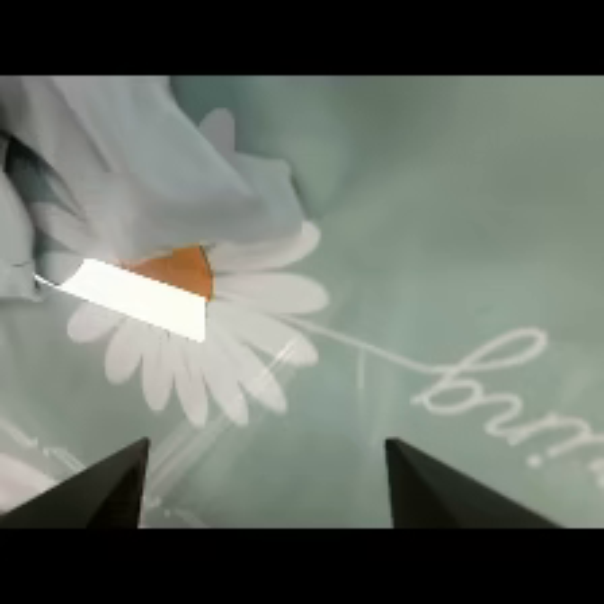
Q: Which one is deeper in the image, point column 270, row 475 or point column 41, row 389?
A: point column 41, row 389
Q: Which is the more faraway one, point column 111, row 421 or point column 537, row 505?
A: point column 111, row 421
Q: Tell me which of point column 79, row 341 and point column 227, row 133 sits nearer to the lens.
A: point column 227, row 133
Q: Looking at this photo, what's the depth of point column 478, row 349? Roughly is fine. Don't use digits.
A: one hundred eighty-seven millimetres
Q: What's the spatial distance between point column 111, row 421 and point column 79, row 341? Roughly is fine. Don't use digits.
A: forty-four millimetres
